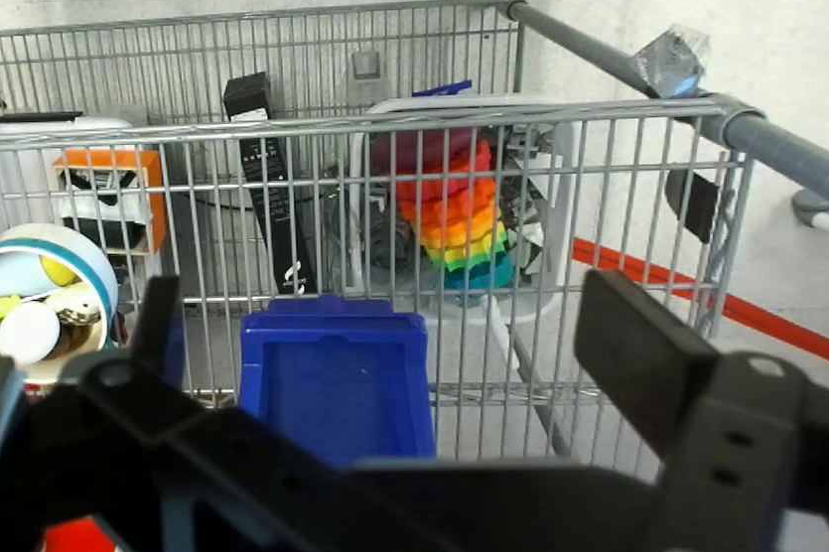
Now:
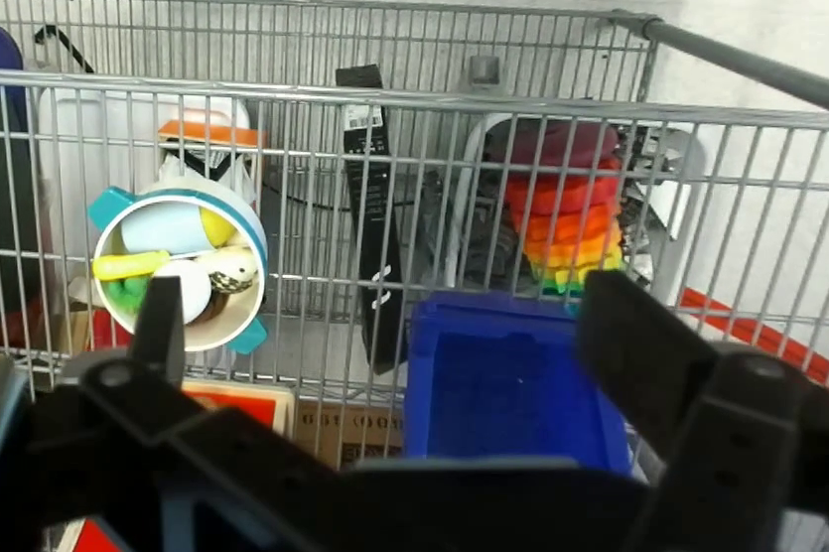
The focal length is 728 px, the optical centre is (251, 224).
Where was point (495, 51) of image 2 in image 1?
[375, 46]
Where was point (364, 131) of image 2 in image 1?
[257, 138]
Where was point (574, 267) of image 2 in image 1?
[461, 245]
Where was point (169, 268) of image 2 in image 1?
[17, 312]
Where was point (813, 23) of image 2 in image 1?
out of view
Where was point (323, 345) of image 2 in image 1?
hidden
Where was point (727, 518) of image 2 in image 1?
on the gripper
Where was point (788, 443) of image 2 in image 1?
on the gripper
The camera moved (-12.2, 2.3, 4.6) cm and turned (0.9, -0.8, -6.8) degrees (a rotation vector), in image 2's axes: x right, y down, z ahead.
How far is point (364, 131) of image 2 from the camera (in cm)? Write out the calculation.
Same point in image 1: (257, 138)
Lens distortion: small
Corrected for the turn = (257, 138) rotated by (-0.9, 0.8, 6.8) degrees = (277, 151)
Shift in x = 277 - 364 = -87 px
Pixels from centre = 277 - 251 = 26 px
Depth = (focal length × move right - pixels from centre × move ahead) / shift = (728 × (-12.2) - 26 × 4.6) / (-87) = (-8881.6 - 119.6) / (-87) = -9001.2 / (-87) = 103.5 cm
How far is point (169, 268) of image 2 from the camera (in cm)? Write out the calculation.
Same point in image 1: (17, 312)
Lens distortion: small
Corrected for the turn = (17, 312) rotated by (-0.9, 0.8, 6.8) degrees = (18, 296)
Shift in x = 18 - 169 = -151 px
Pixels from centre = 18 - 251 = -233 px
Depth = (focal length × move right - pixels from centre × move ahead) / shift = (728 × (-12.2) - (-233) × 4.6) / (-151) = (-8881.6 - (-1071.8)) / (-151) = -7809.8 / (-151) = 51.7 cm
